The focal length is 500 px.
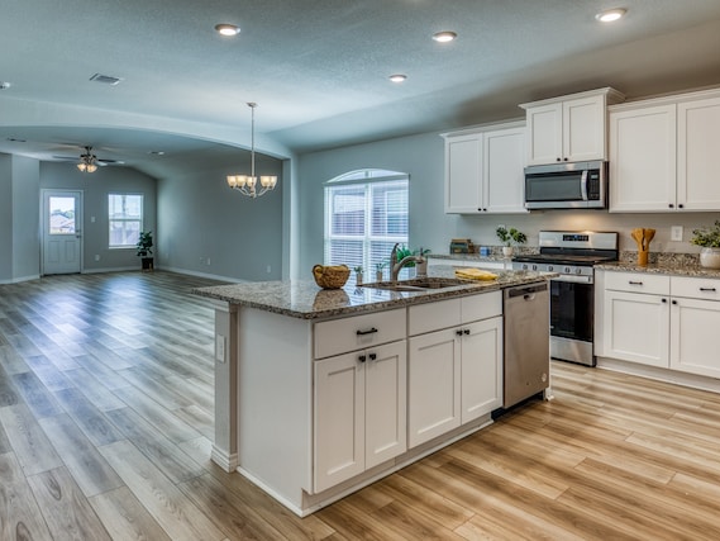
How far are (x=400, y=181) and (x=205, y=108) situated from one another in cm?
262

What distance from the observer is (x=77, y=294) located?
8473 mm

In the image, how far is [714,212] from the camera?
13.9 feet

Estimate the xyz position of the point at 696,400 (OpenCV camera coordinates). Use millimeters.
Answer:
(2409, 934, 3680)

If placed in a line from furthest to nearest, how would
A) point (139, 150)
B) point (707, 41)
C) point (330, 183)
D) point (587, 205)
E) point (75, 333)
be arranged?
point (139, 150) → point (330, 183) → point (75, 333) → point (587, 205) → point (707, 41)

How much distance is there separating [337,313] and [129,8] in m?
2.54

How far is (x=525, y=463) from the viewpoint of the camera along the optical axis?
2.65m

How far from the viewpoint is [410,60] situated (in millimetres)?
4182

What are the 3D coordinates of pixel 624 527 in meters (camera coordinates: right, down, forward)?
(1.08, 1.05, 2.09)

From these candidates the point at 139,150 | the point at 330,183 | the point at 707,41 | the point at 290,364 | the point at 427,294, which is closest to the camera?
the point at 290,364

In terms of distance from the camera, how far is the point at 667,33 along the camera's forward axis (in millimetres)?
3570

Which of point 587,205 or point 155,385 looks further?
point 587,205

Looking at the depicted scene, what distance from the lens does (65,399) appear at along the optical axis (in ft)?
11.3

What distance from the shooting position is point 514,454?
9.05 ft

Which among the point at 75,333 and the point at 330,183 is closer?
the point at 75,333

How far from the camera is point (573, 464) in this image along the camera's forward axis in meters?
2.65

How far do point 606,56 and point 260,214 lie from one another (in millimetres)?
6714

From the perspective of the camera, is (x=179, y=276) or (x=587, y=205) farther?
(x=179, y=276)

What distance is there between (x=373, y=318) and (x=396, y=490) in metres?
0.82

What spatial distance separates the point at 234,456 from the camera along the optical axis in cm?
250

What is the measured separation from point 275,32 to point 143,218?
35.2 ft

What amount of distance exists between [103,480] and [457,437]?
1.89 metres

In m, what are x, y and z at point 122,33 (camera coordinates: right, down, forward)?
(-1.72, -1.71, 3.55)
